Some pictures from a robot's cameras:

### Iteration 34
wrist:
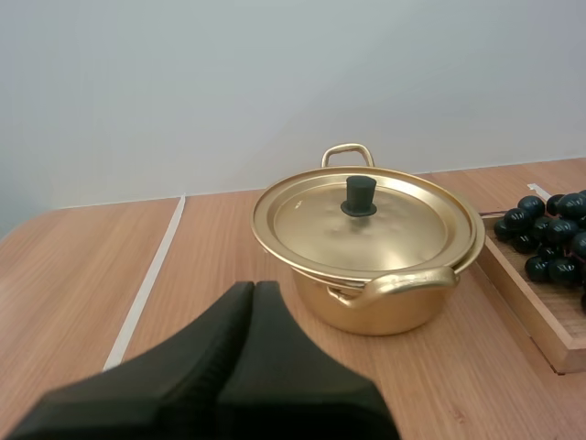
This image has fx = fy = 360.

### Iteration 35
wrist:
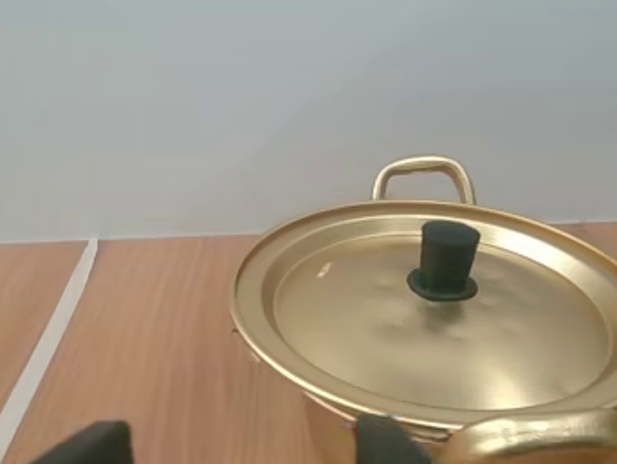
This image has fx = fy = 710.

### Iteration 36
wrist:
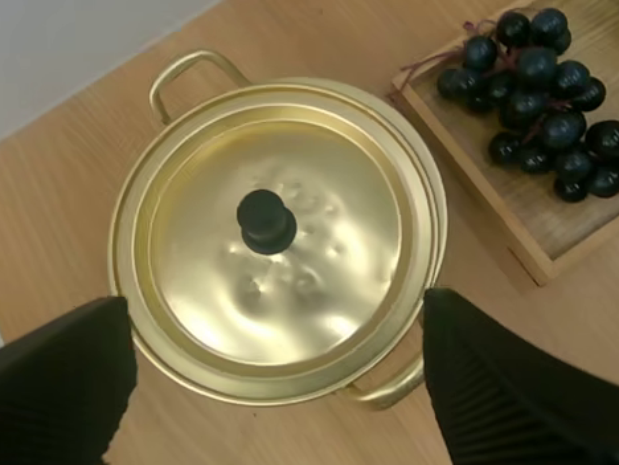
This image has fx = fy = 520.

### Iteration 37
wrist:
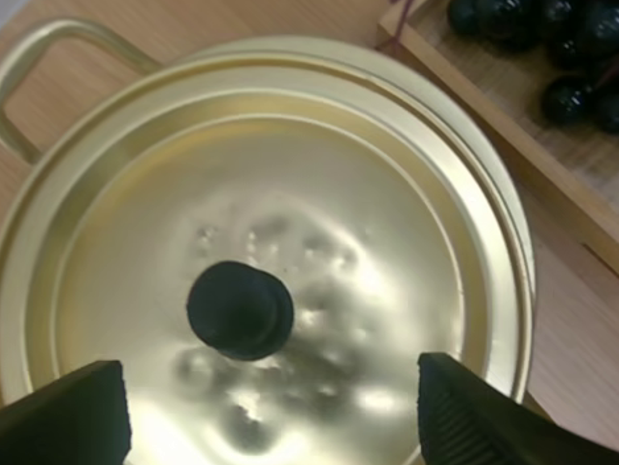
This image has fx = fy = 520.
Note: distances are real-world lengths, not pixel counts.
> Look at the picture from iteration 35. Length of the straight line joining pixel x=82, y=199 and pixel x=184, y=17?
It's about 144 mm.
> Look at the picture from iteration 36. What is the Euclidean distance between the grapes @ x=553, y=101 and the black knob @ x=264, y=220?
184 mm or so.
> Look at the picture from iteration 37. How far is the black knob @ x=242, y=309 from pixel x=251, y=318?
About 3 mm apart.
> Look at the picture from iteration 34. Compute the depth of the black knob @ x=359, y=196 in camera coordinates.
The black knob @ x=359, y=196 sits about 266 mm away.
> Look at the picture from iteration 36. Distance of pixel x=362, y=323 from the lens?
The depth is 257 mm.
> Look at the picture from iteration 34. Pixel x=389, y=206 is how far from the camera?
Pixel x=389, y=206 sits about 290 mm away.
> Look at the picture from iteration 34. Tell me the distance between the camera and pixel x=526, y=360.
Its depth is about 245 mm.
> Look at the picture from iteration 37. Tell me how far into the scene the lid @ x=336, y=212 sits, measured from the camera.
I'd say 167 mm.
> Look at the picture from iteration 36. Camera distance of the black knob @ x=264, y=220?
Depth: 244 mm.
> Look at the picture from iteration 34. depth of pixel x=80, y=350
That's 282 mm.
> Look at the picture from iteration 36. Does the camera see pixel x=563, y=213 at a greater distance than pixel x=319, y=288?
yes
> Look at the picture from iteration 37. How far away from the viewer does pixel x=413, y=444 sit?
That's 152 mm.
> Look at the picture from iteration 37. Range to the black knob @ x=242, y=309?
Roughly 134 mm.
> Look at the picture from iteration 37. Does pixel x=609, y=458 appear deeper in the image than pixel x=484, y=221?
no
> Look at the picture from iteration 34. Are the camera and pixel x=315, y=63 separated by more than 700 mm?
no
